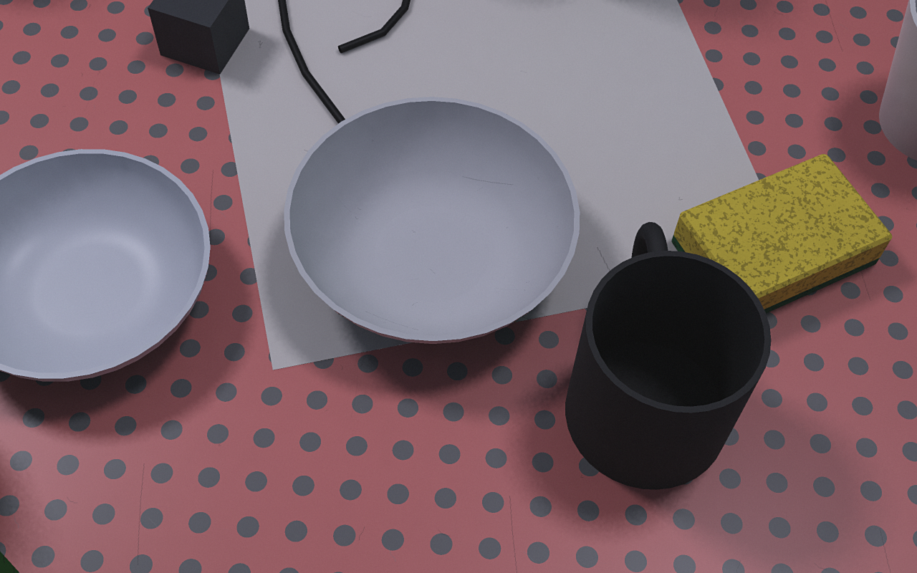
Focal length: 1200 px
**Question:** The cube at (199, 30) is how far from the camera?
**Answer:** 70.6 centimetres.

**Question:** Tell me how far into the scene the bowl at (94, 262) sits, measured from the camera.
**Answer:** 65.8 centimetres.

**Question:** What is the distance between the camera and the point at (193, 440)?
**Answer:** 60.9 centimetres.

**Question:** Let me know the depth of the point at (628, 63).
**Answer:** 74.9 centimetres.

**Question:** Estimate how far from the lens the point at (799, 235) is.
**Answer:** 65.0 centimetres.

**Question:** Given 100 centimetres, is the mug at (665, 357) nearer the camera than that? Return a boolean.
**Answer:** True

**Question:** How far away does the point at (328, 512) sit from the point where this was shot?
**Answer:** 59.1 centimetres.

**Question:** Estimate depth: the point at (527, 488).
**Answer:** 60.1 centimetres.

